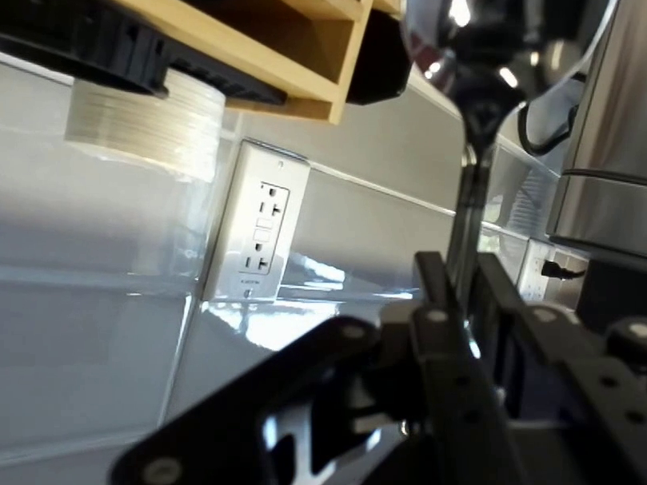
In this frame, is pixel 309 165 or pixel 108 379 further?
pixel 309 165

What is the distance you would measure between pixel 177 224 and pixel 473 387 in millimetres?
310

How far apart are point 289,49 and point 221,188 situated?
15.0 cm

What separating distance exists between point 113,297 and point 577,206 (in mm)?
306

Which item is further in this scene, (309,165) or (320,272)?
(320,272)

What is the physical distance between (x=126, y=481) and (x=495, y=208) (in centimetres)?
68.2

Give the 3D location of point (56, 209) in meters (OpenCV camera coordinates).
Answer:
(-0.145, -0.018, 0.324)

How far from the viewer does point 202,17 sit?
0.196 metres

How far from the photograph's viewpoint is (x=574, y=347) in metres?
0.114

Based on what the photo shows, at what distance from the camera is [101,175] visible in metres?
0.336

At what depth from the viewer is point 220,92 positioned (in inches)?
10.36

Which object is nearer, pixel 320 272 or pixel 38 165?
pixel 38 165

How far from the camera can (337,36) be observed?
25.2cm

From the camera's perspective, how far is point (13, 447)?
0.338 metres

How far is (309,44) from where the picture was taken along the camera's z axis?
261 mm

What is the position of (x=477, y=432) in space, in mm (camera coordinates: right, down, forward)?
(22, 28, 85)

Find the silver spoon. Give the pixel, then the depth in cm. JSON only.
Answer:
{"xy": [473, 199], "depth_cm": 15.2}

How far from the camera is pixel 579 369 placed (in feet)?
0.326
